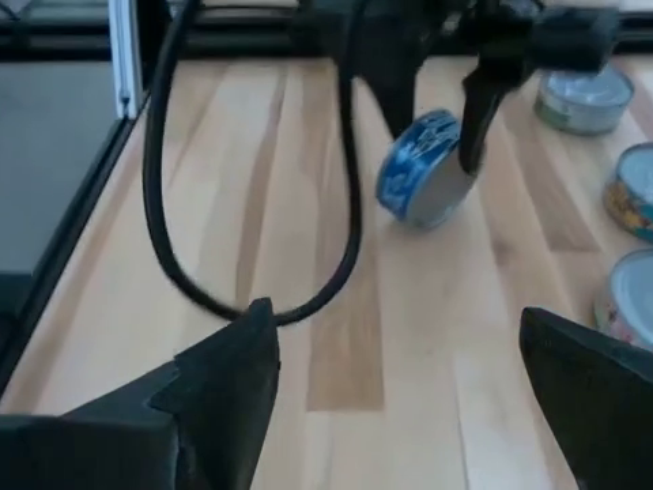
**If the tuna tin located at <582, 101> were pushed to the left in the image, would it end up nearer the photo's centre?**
Yes

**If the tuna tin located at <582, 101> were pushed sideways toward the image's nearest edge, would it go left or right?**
Right

